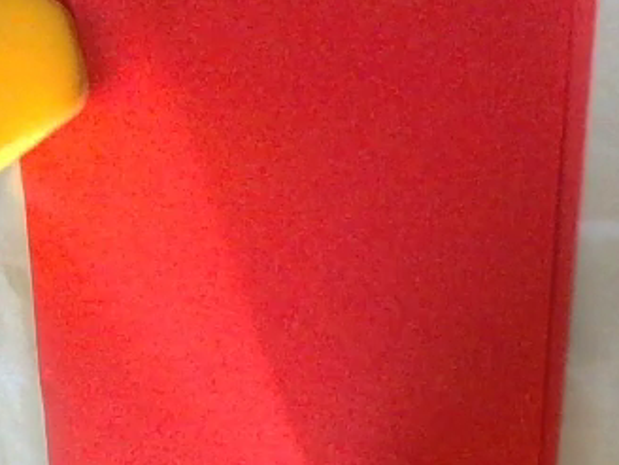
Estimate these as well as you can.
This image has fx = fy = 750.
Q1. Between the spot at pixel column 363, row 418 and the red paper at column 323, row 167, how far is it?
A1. 2.9 cm

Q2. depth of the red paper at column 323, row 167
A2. 8.2 cm

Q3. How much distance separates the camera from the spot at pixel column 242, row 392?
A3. 9.9 cm

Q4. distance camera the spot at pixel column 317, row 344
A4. 8.8 cm

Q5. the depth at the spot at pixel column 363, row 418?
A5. 8.5 cm

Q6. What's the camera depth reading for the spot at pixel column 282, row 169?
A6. 8.6 cm

